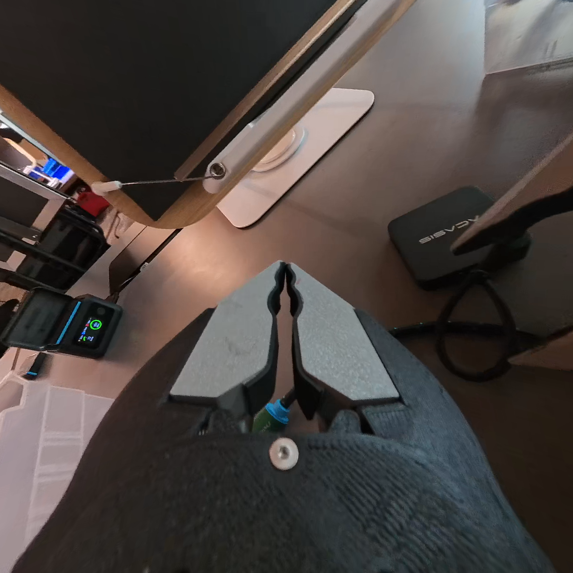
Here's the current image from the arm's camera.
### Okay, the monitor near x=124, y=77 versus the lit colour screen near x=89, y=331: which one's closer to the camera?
the monitor

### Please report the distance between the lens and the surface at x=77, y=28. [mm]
154 millimeters

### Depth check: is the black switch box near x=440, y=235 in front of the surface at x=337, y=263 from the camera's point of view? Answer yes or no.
yes

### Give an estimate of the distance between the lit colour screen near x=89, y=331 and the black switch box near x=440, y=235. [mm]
393 millimeters

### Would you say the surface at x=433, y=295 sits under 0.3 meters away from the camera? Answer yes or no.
yes

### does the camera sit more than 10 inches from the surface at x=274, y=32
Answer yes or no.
no

